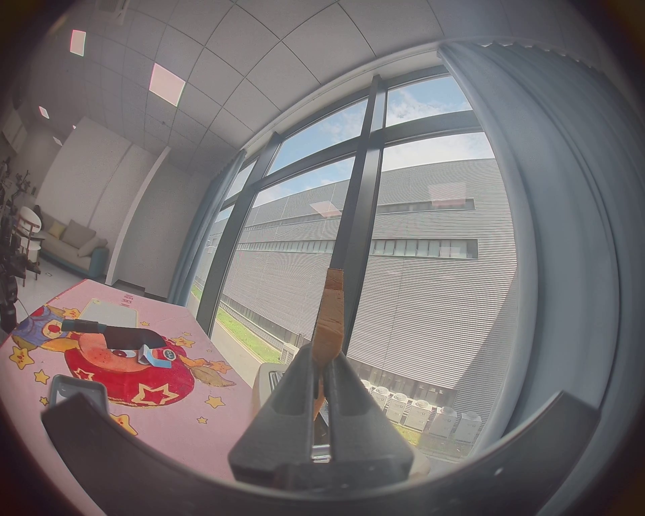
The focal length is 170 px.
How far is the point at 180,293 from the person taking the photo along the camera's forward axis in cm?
175.0

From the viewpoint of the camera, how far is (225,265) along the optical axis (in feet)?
5.054

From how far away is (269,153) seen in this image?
1.876 metres

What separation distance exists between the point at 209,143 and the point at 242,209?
5.597 feet

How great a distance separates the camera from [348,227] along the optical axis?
0.666 meters

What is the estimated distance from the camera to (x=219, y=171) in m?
2.823

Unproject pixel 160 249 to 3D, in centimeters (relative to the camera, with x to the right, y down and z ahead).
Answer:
(-317.4, -17.3, 266.4)

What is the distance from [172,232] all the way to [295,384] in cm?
407.0

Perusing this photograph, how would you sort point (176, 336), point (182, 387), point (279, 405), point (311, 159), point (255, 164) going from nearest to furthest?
point (279, 405), point (182, 387), point (176, 336), point (311, 159), point (255, 164)

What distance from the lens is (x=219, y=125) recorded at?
1.810 meters

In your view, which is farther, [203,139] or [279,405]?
[203,139]

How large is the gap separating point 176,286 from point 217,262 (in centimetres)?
92.3

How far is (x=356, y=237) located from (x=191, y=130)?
119.15 inches

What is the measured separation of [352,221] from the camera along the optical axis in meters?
0.664

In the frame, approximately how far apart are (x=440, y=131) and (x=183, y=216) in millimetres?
4069

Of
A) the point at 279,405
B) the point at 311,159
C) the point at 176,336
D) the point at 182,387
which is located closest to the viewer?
the point at 279,405

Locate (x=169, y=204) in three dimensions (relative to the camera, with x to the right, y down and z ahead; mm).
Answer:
(-3087, -1075, 2727)

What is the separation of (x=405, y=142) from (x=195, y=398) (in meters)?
1.194

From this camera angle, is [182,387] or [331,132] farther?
[331,132]

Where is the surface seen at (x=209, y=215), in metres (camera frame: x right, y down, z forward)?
(-1.474, -0.553, 2.008)

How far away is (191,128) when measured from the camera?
1.824m

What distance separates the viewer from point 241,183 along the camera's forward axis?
6.904ft

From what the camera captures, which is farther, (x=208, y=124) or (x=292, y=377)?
(x=208, y=124)
